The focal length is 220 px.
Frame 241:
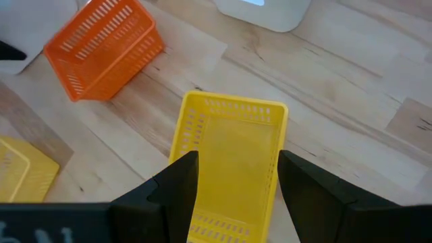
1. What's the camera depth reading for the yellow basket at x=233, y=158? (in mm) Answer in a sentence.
Seen from the camera, the yellow basket at x=233, y=158 lies at a depth of 278 mm.
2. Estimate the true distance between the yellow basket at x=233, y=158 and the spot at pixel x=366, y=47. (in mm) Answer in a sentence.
Between the yellow basket at x=233, y=158 and the spot at pixel x=366, y=47, the distance is 208 mm.
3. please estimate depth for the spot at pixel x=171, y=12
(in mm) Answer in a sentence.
Looking through the camera, the spot at pixel x=171, y=12 is about 345 mm away.
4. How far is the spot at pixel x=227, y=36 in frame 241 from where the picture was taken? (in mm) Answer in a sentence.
The spot at pixel x=227, y=36 in frame 241 appears at a camera distance of 312 mm.
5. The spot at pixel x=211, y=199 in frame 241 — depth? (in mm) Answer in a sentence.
The estimated depth of the spot at pixel x=211, y=199 in frame 241 from the camera is 274 mm.
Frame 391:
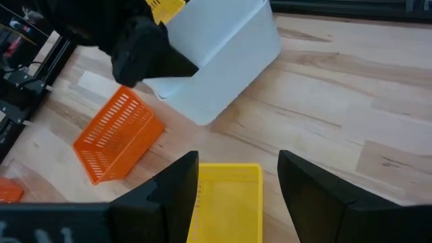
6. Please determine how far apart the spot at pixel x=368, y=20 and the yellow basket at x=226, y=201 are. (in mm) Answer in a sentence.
A string stretched from the spot at pixel x=368, y=20 to the yellow basket at x=226, y=201 would measure 349 mm.
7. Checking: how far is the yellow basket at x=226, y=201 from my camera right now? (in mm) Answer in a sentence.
Seen from the camera, the yellow basket at x=226, y=201 lies at a depth of 320 mm.
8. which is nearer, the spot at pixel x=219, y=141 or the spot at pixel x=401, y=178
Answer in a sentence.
Depth-wise, of the spot at pixel x=219, y=141 and the spot at pixel x=401, y=178, the nearer is the spot at pixel x=401, y=178.
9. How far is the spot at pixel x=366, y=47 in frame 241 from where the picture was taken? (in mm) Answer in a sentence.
Along the camera's viewing axis, the spot at pixel x=366, y=47 in frame 241 is 259 mm out.
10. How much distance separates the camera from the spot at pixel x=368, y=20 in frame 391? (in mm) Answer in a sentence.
From the lens, the spot at pixel x=368, y=20 in frame 391 is about 334 mm away.
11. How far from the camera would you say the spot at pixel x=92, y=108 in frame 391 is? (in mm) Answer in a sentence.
The distance from the camera to the spot at pixel x=92, y=108 in frame 391 is 518 mm.
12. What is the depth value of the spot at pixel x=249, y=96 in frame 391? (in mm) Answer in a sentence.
As far as I can tell, the spot at pixel x=249, y=96 in frame 391 is 367 mm from the camera.
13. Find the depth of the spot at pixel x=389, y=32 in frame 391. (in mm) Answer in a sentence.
From the lens, the spot at pixel x=389, y=32 in frame 391 is about 315 mm away.
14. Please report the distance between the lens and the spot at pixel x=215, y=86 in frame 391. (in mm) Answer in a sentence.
The picture puts the spot at pixel x=215, y=86 in frame 391 at a depth of 299 mm.
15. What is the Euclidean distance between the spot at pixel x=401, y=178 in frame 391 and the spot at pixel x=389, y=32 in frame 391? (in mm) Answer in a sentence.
The 3D distance between the spot at pixel x=401, y=178 in frame 391 and the spot at pixel x=389, y=32 in frame 391 comes to 208 mm.
